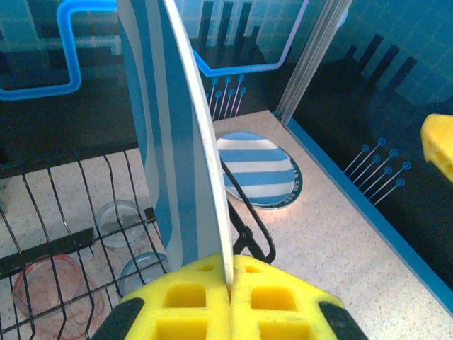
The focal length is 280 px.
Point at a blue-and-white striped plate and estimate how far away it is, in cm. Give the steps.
Pixel: (262, 168)
Endpoints: (238, 131), (283, 201)
Size in the image = √((283 − 238)² + (201 − 131)²) = 83 px
Actual size ≈ 19.9 cm
Depth = focal length × actual size / size in the image = 280 × 19.9 / 83 = 67.1 cm
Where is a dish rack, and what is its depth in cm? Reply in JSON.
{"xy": [15, 261], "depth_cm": 37.7}
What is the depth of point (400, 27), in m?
0.530
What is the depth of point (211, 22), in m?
0.516
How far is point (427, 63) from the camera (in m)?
0.508
